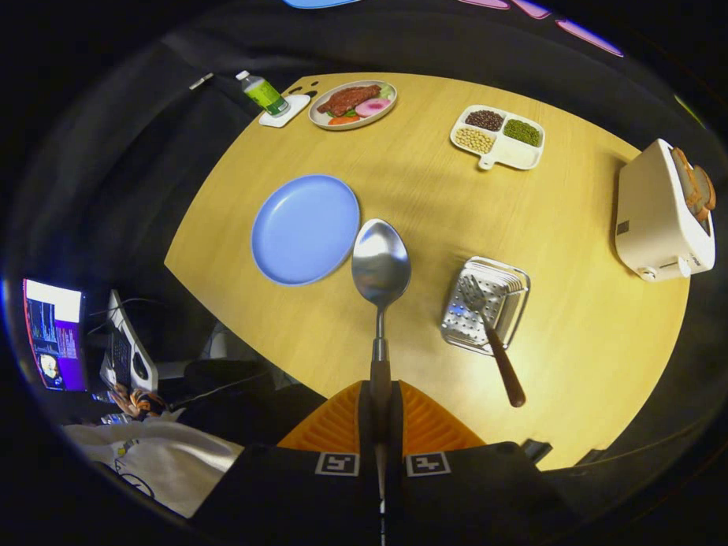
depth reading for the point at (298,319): 389 mm
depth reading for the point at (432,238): 351 mm
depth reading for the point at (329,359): 360 mm
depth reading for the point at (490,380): 283 mm
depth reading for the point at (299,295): 397 mm
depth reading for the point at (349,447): 72 mm
